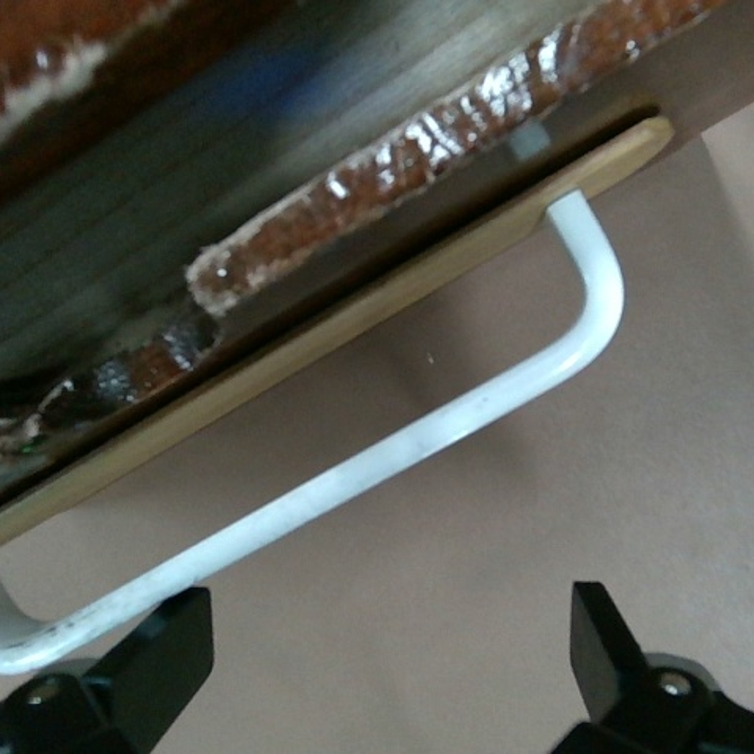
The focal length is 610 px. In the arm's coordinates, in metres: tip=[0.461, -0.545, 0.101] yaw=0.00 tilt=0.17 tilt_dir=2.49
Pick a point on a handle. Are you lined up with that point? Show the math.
Handle: pixel (2, 640)
Going straight down, the gripper lands at: (443, 525)
Gap right in the picture: about -0.081 m
Gap up in the picture: about 0.006 m (measured in the arm's xy plane; from this camera angle, the point appears below the landing spot)
Picture right, in the arm's axes = (cos(yaw), sin(yaw)) = (cos(0.00), sin(0.00)) = (1.000, 0.000)
Picture up, in the arm's axes = (-sin(yaw), cos(yaw)) = (0.000, 1.000)
Move = gap right * picture right + gap up * picture up = -0.081 * (1.000, 0.000) + 0.006 * (0.000, 1.000) = (-0.081, 0.006) m
Goal = tip + move = (0.461, -0.545) + (-0.081, 0.006) = (0.380, -0.539) m
Distance to move = sqrt((-0.081)^2 + 0.006^2) = 0.081 m
Lined up (within 0.02 m)? 0.081 >= 0.02, so no
